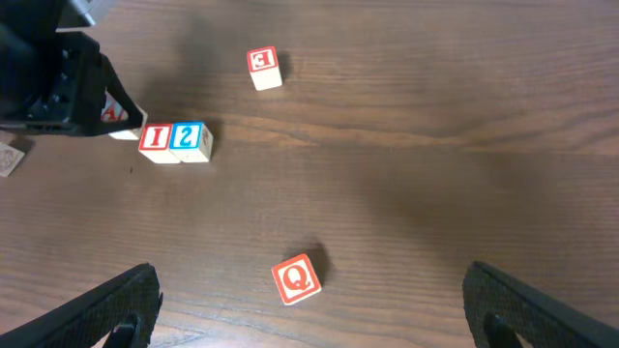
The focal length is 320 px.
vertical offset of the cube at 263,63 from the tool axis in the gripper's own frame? It's 3.9 cm up in the gripper's frame.
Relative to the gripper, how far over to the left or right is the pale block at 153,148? Something like 14.7 cm to the left.
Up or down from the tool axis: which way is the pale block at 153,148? Move the gripper down.
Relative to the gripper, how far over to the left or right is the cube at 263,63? Something like 4.6 cm to the left.
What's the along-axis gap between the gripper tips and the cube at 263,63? The cube at 263,63: 27.0 cm.
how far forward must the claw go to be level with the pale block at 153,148 That'd be 20.7 cm.
